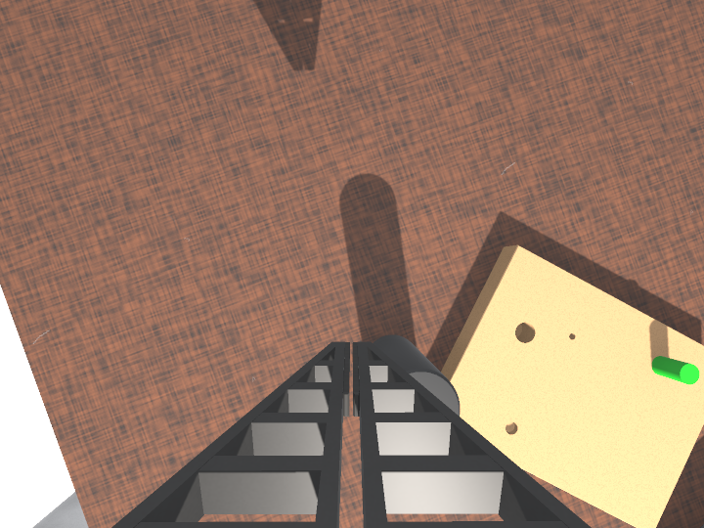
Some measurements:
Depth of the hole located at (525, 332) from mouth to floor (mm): 15 millimeters
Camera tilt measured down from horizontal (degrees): 87°
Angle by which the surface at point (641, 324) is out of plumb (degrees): 90°
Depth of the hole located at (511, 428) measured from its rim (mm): 3 millimeters
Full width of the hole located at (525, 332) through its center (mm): 15 millimeters
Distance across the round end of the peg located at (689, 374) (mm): 14 millimeters
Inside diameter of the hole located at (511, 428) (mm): 9 millimeters
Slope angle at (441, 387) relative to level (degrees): 0°
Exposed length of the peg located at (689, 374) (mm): 18 millimeters
